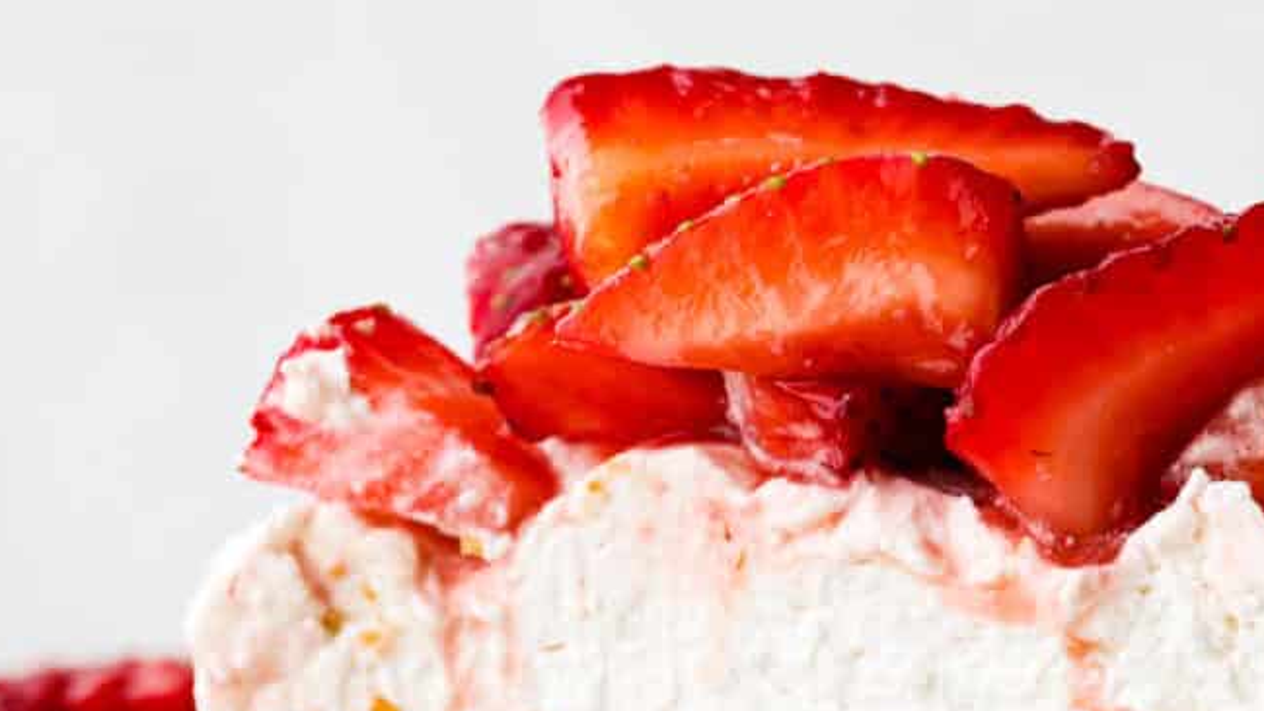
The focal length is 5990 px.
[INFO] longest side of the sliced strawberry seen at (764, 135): 43 millimeters
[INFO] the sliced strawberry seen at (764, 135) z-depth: 447 millimeters
